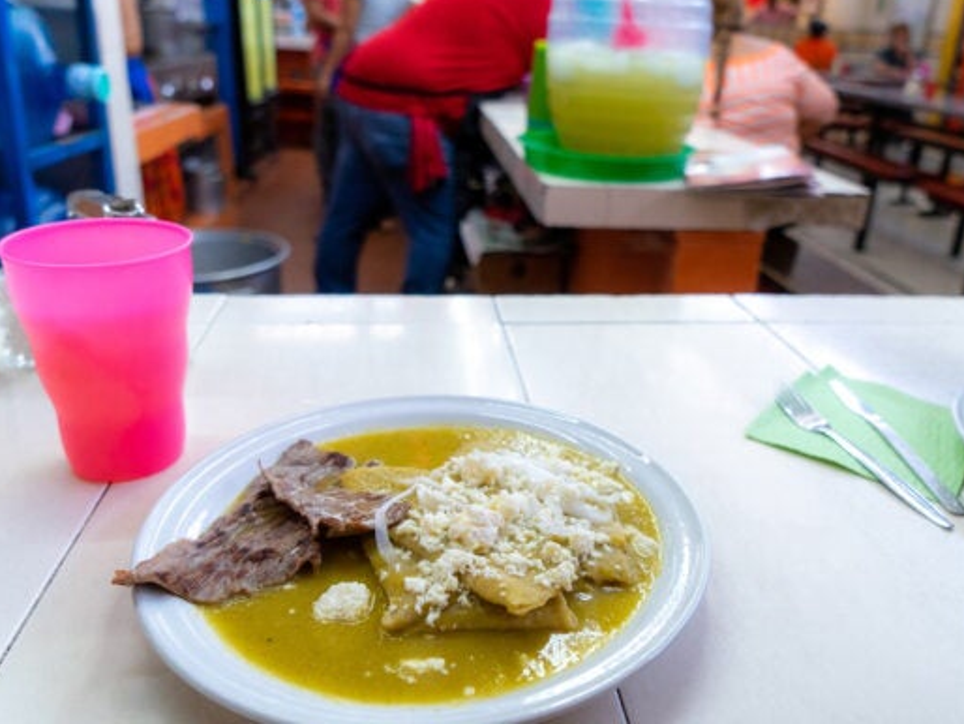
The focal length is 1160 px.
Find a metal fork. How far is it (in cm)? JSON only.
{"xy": [856, 452], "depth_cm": 66.8}
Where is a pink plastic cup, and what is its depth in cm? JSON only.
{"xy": [107, 336], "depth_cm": 56.7}
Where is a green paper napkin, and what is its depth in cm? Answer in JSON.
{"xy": [852, 426], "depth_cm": 70.2}
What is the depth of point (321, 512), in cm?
53.8
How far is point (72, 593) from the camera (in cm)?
53.5
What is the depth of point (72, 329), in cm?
56.3
